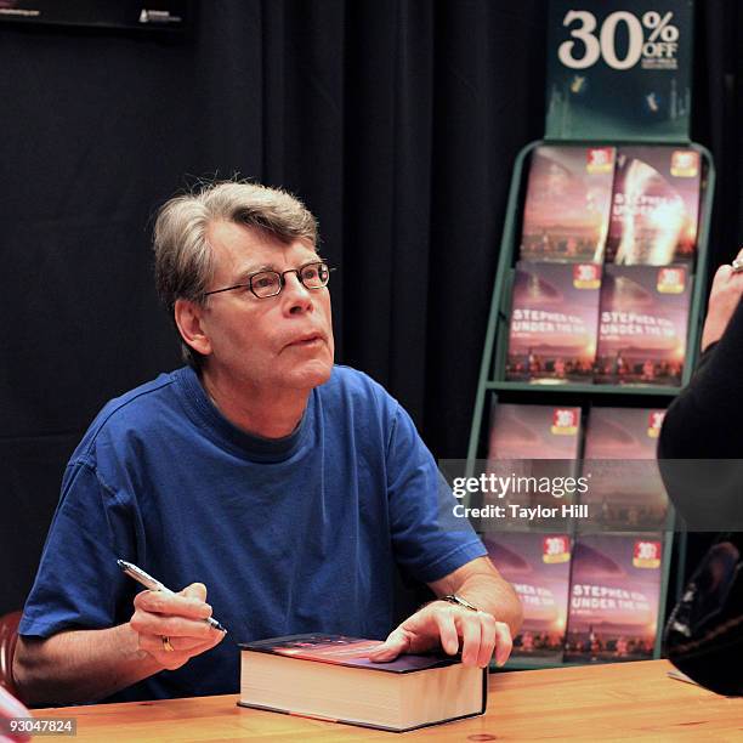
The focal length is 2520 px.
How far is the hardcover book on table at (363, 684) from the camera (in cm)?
305.9
